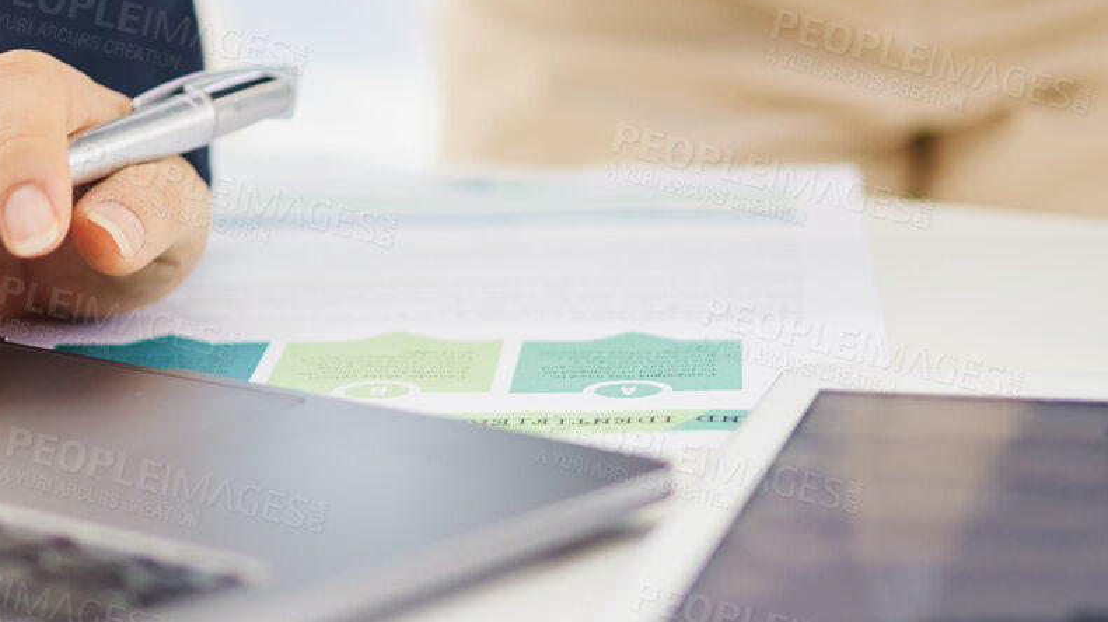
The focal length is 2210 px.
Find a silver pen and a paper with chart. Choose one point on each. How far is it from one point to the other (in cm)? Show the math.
Silver pen: at (118, 140), depth ≈ 55.0 cm
Paper with chart: at (518, 294), depth ≈ 57.0 cm
Gap in the image plane ≈ 10.4 cm
Depth gap = 57.0 − 55.0 = 2.0 cm
Total distance = √(gap in the image plane² + depth gap²) = √(10.4² + 2.0²) = 10.6 cm
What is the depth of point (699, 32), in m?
0.838
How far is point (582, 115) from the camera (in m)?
0.836
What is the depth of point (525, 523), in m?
0.402
